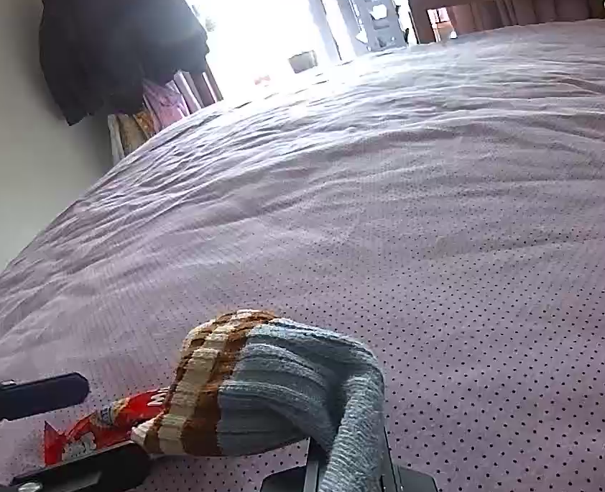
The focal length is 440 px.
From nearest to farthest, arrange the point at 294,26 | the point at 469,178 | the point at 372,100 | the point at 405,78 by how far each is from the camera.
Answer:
1. the point at 469,178
2. the point at 372,100
3. the point at 405,78
4. the point at 294,26

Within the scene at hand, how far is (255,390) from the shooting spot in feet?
0.371

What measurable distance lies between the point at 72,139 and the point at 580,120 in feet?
6.908

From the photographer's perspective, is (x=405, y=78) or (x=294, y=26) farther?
(x=294, y=26)

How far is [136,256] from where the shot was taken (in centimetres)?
41.0

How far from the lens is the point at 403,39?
1755mm

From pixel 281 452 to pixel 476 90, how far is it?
1.729ft

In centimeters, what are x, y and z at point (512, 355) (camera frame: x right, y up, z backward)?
(8.5, -4.2, -16.1)

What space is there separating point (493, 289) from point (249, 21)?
262.0 cm

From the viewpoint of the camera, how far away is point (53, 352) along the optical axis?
1.016 feet

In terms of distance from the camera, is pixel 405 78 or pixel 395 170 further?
pixel 405 78

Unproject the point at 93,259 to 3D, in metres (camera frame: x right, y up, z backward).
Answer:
(-0.246, -0.007, -0.482)

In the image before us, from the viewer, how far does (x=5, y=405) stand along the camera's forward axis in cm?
18.1

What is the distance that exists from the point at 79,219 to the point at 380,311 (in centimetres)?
62.6

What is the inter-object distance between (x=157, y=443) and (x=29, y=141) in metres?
1.987

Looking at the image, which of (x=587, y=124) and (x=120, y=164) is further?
(x=120, y=164)

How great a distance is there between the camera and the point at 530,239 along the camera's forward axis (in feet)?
0.744

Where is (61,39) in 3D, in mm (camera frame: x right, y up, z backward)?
(-1086, 980, -1630)

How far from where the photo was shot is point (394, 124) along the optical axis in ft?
1.562

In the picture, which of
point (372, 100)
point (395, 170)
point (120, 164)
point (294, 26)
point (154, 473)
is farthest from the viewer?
point (294, 26)

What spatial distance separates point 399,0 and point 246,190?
65.91 inches

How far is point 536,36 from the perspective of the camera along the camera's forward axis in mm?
869

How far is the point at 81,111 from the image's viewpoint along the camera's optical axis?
72.95 inches
